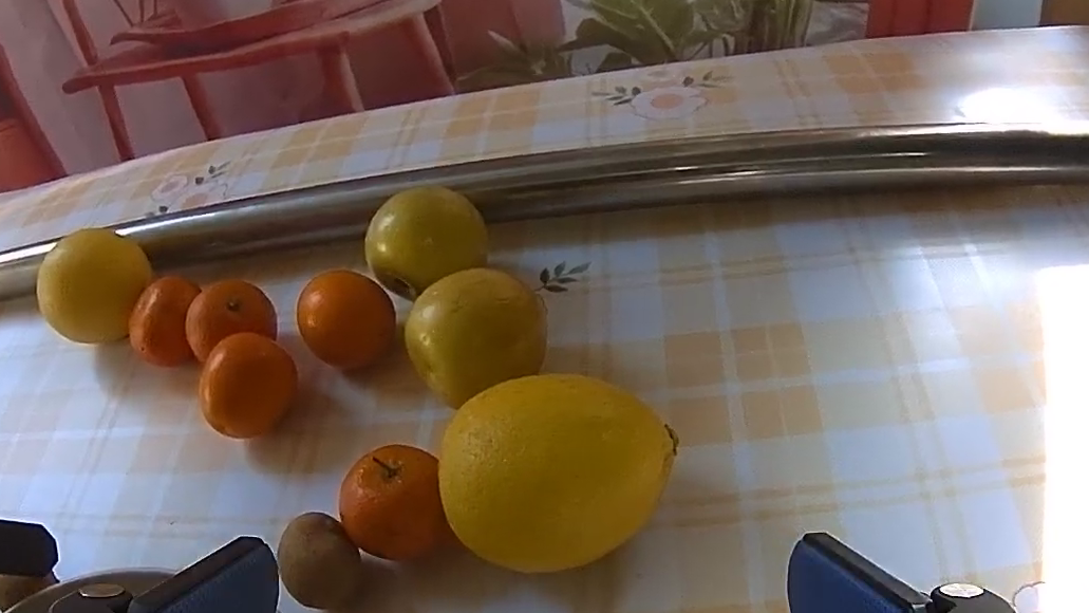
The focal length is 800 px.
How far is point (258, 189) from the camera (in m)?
0.41
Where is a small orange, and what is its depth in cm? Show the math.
Position in the image: (249, 377)
Opposite edges: (248, 333), (248, 438)
Size in pixels = 438 − 333 = 105 px
Actual size ≈ 3.8 cm
Depth = focal length × actual size / size in pixels = 800 × 3.8 / 105 = 29.0 cm
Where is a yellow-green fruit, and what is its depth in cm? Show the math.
Position in the image: (555, 468)
Opposite edges: (445, 435), (652, 510)
Size in pixels = √((652 − 445)² + (510 − 435)²) = 220 px
Actual size ≈ 5.9 cm
Depth = focal length × actual size / size in pixels = 800 × 5.9 / 220 = 21.5 cm
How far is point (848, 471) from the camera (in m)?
0.23
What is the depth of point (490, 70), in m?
0.74
